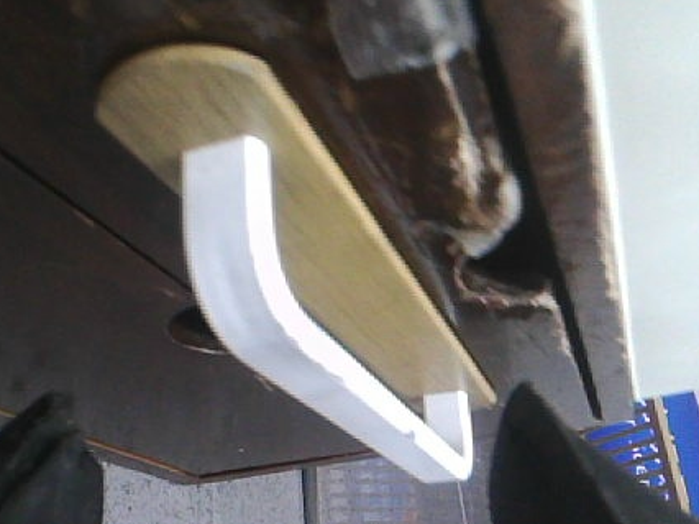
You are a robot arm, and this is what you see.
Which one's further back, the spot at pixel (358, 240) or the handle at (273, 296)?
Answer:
the spot at pixel (358, 240)
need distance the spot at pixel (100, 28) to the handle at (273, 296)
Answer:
approx. 4.7 centimeters
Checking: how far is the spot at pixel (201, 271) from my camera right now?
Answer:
approx. 12.8 centimeters
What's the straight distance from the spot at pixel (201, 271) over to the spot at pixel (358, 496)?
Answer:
approx. 52.0 centimeters
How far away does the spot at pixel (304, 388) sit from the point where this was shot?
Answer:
approx. 15.1 centimeters
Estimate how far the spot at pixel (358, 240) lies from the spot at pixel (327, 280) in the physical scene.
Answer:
approx. 1.6 centimeters
